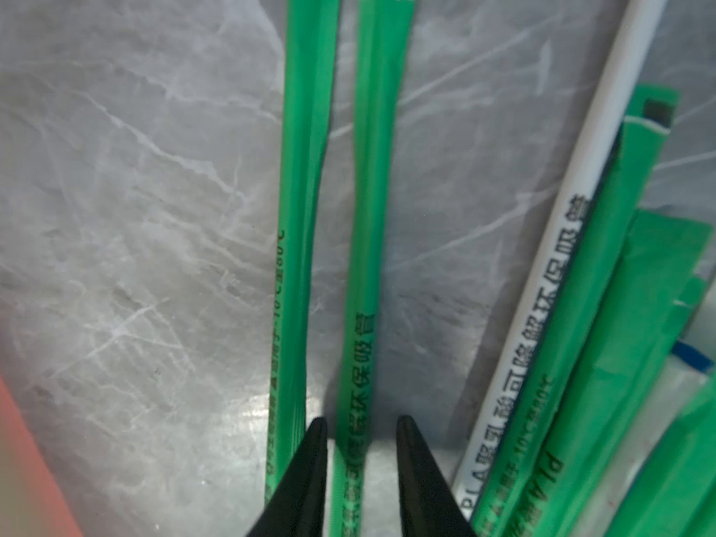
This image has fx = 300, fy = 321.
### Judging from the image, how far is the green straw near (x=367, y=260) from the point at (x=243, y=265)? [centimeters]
That's roughly 3.8 centimeters.

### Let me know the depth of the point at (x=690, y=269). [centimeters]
Its depth is about 7.4 centimeters.

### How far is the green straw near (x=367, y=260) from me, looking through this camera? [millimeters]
It's roughly 85 millimeters from the lens.

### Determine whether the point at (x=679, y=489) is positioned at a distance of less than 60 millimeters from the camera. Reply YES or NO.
NO.

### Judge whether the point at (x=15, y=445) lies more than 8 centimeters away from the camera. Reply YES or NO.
YES.

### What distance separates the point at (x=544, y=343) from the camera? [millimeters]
84 millimeters.

